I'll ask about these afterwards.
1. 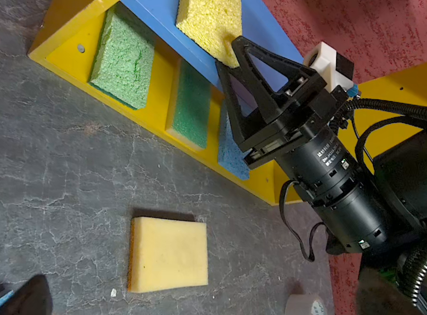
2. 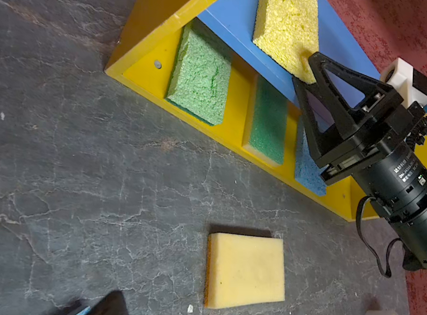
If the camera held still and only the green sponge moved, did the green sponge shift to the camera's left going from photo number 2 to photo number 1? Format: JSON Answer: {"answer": "yes"}
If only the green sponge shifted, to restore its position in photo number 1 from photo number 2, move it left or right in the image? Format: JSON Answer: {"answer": "left"}
